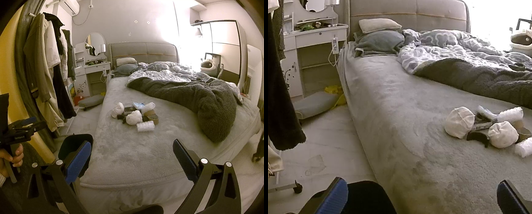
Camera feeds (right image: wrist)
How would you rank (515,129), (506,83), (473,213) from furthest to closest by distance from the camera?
1. (506,83)
2. (515,129)
3. (473,213)

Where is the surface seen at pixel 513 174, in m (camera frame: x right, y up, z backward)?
(0.209, -0.122, -0.287)

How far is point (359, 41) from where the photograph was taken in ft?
4.797

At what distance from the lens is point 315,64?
1.715 m

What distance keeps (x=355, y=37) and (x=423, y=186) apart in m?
1.627

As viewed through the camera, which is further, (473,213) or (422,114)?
(422,114)

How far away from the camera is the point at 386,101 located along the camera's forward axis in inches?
25.10

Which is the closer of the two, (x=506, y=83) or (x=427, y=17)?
(x=506, y=83)

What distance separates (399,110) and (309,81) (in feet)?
5.077

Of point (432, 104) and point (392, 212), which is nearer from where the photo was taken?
point (392, 212)

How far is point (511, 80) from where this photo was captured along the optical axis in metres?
0.645

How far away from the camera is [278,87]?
0.537m

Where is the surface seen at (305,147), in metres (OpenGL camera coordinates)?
(-0.597, -0.236, -1.062)

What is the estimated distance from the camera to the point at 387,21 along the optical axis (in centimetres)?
158.2

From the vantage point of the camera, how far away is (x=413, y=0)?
1.854 m

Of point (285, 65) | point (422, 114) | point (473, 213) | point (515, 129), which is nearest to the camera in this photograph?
point (473, 213)

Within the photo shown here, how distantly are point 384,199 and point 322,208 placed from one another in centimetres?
42.8

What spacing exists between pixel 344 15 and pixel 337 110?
95.8 centimetres

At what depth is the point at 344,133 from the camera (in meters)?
1.191

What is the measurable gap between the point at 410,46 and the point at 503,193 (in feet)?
4.347

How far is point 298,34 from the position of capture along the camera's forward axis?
141.2 centimetres

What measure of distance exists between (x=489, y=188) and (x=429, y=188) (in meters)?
0.116

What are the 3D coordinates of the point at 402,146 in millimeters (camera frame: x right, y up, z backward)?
(5, -96, -447)
